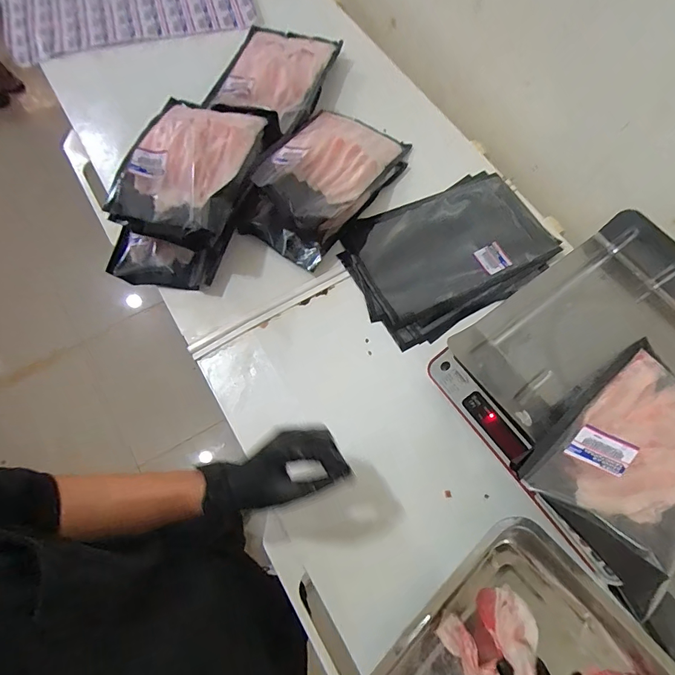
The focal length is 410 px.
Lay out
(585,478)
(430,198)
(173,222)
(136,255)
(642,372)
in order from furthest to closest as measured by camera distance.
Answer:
(430,198)
(136,255)
(173,222)
(642,372)
(585,478)

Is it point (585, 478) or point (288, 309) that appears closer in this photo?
point (585, 478)

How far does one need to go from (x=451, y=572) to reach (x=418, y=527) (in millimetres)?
65

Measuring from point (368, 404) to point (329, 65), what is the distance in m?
0.680

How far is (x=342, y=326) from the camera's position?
640 mm

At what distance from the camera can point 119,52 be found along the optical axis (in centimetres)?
82.1

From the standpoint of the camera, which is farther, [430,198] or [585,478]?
[430,198]

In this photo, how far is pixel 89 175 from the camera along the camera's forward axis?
73.4cm

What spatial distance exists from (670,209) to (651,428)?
1.204 feet

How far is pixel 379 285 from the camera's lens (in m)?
0.660

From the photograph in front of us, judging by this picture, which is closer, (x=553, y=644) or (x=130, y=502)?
(x=130, y=502)

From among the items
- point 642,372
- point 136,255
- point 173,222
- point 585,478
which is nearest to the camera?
point 585,478

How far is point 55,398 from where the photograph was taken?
2023mm

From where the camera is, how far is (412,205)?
743 mm

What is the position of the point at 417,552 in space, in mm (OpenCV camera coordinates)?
(105, 283, 537)

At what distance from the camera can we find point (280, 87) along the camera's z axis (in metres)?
0.759

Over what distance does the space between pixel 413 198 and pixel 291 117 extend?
26.9 cm

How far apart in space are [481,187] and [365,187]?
0.235 m

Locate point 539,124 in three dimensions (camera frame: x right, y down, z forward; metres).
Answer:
(0.386, -0.407, 0.781)

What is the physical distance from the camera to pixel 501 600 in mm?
509

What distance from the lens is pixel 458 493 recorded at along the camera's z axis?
1.840ft

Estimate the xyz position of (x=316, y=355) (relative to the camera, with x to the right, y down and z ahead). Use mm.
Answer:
(-32, 27, 626)

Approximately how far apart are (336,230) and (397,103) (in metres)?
0.412
